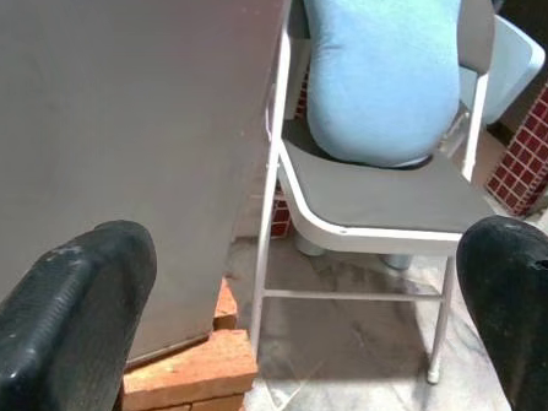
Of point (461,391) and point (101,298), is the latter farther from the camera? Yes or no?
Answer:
No
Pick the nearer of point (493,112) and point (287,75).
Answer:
Point (287,75)
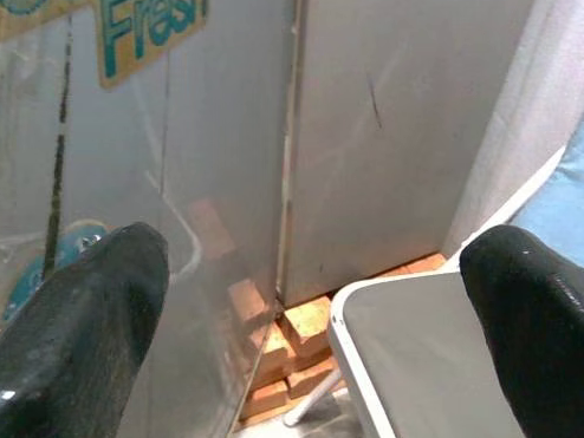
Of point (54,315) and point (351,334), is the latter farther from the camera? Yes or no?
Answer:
Yes
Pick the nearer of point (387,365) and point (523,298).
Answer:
Point (523,298)
